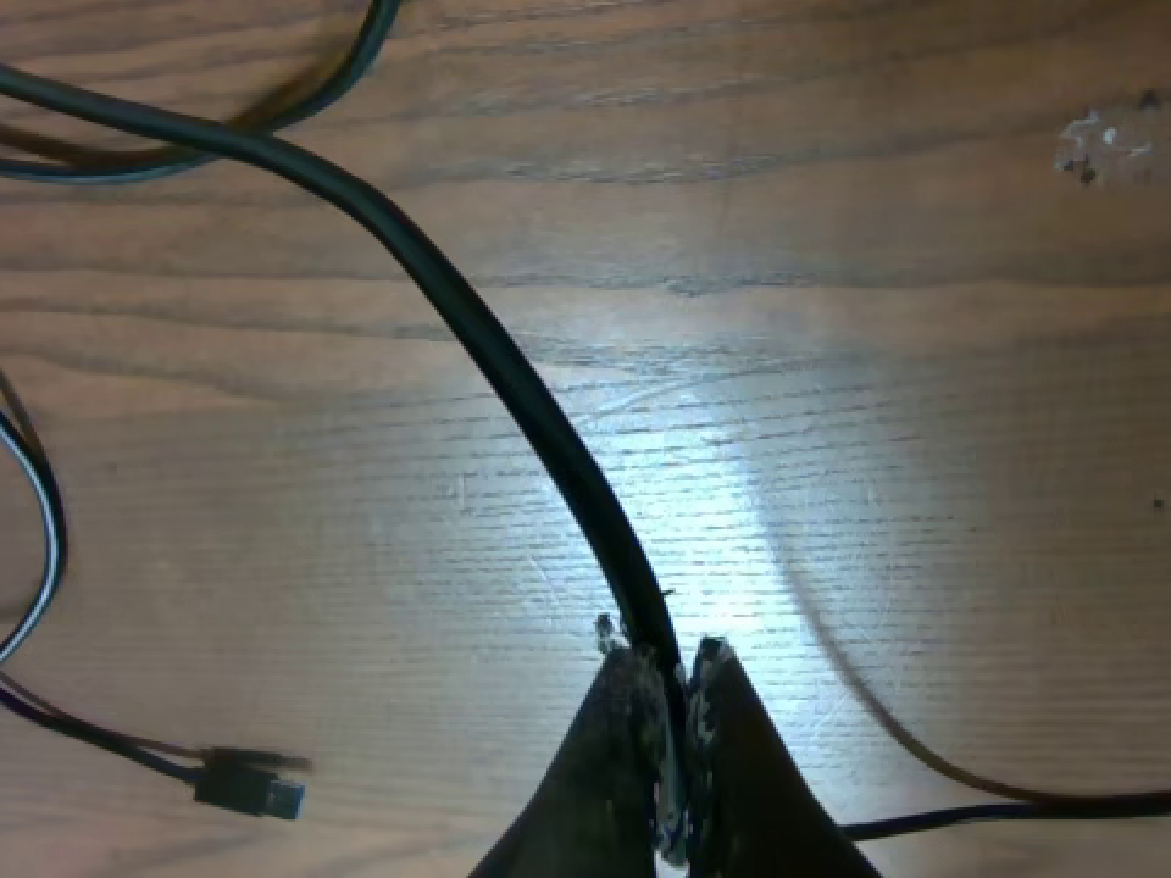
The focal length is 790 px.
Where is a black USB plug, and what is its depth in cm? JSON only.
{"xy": [242, 788], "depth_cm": 29.1}
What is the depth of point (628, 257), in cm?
18.7
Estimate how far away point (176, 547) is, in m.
0.25
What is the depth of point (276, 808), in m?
0.29
